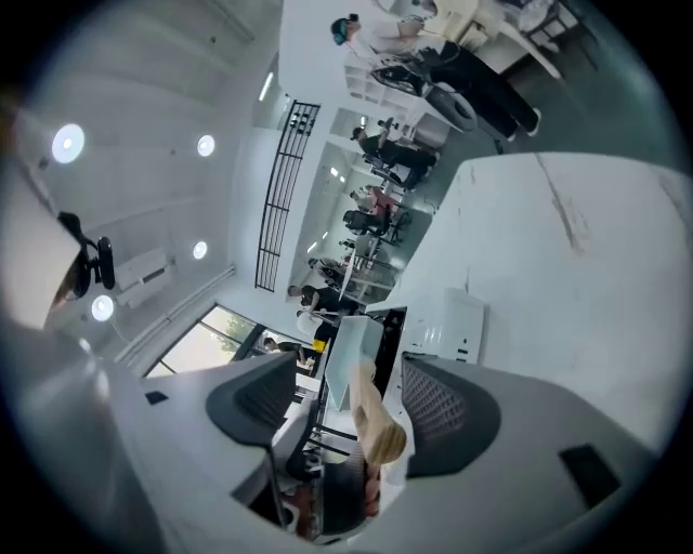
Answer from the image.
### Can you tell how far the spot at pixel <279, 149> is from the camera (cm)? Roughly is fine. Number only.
376

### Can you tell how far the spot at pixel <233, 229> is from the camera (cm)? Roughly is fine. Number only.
478

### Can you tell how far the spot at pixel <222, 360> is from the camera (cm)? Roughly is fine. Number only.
352

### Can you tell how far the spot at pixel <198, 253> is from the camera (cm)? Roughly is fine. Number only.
384

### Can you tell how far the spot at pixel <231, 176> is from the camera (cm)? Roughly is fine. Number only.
403

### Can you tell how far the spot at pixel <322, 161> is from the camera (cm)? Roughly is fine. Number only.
388

